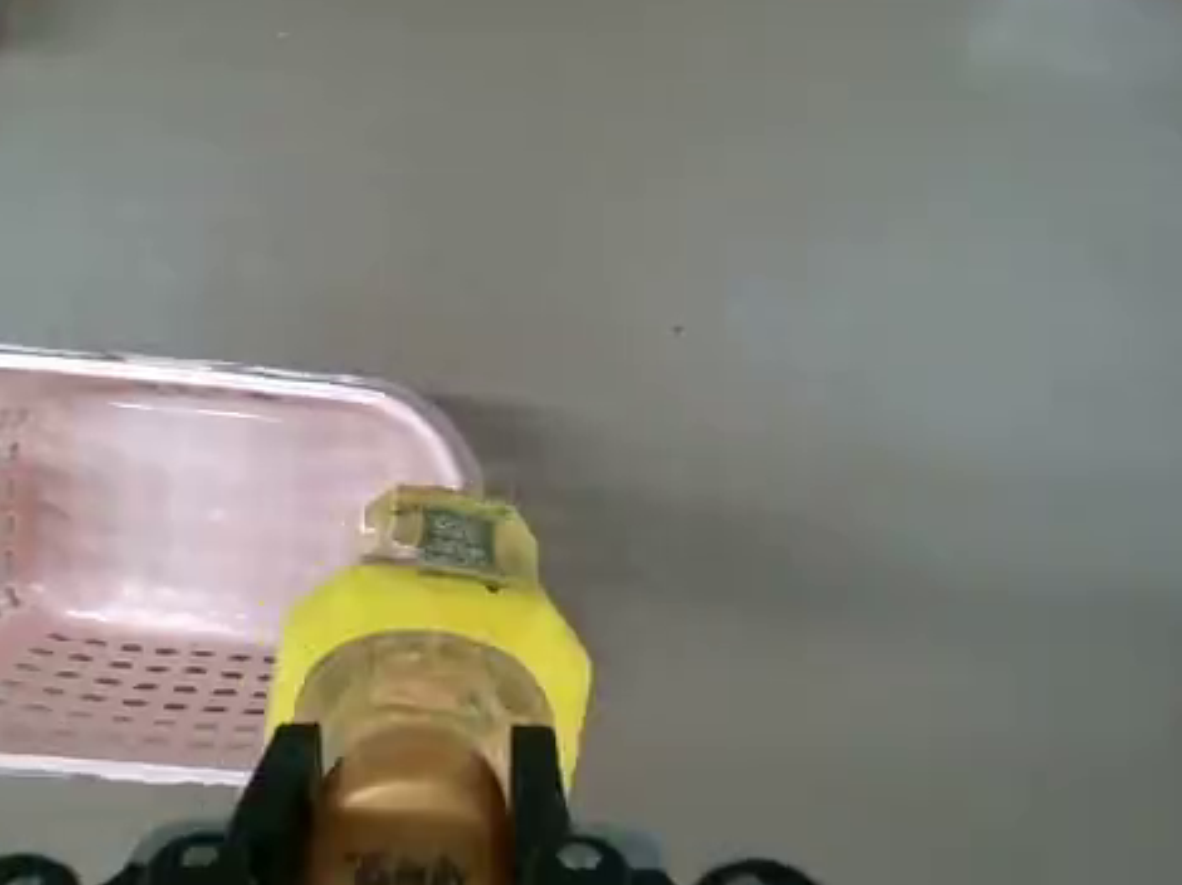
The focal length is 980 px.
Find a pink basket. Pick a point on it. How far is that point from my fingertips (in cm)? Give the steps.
Where the fingertips would meet: pixel (417, 775), depth ≈ 15.6 cm
Pink basket: pixel (71, 546), depth ≈ 60.8 cm
Ahead = object depth - fingertip depth = 60.8 - 15.6 = 45.2 cm
Right of the fingertips ≈ -24.0 cm
Down from the fingertips ≈ 0.4 cm
Distance = √(ahead² + right² + down²) = √(45.2² + (-24.0)² + 0.4²) = 51.2 cm
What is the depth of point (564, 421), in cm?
62.3
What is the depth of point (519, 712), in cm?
16.7
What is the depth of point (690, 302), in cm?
62.0
